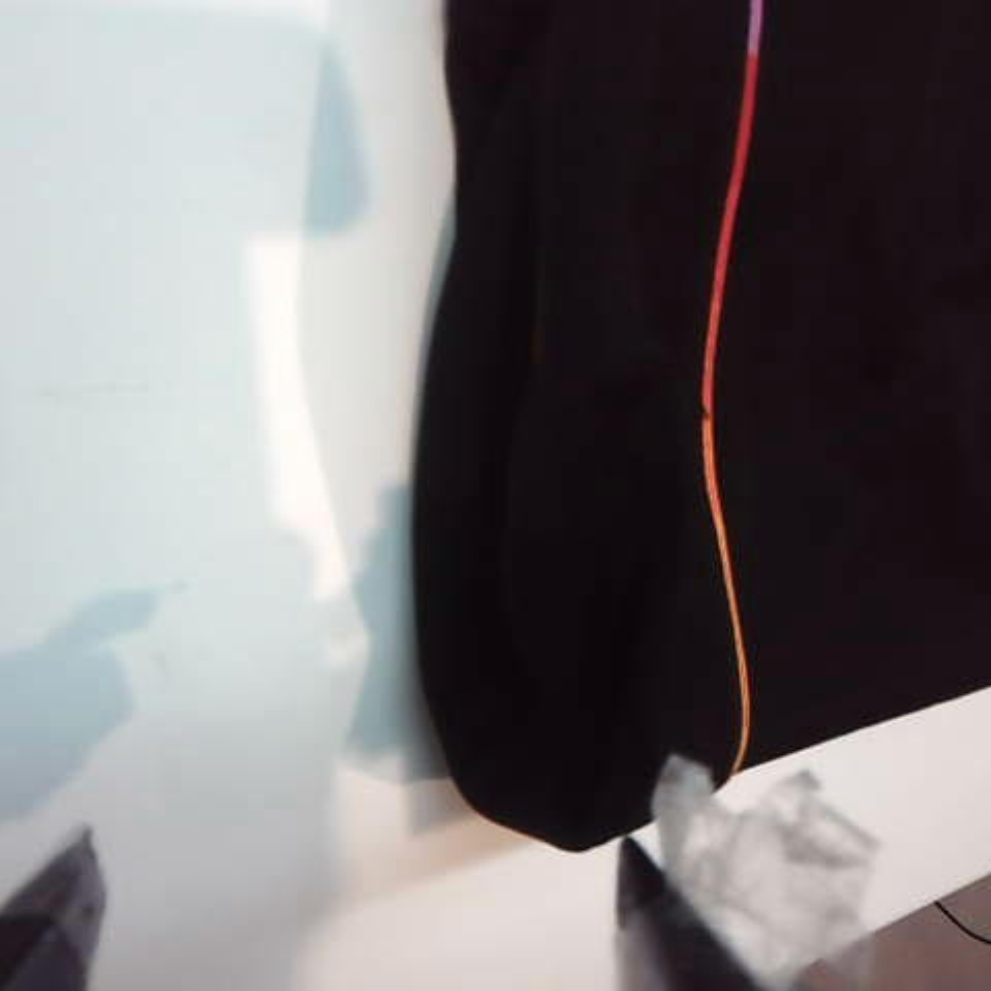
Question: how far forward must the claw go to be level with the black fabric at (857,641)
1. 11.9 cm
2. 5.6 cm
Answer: 1

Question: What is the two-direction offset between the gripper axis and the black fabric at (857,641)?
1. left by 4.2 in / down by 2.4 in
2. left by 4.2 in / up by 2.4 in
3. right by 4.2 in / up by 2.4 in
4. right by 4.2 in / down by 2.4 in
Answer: 4

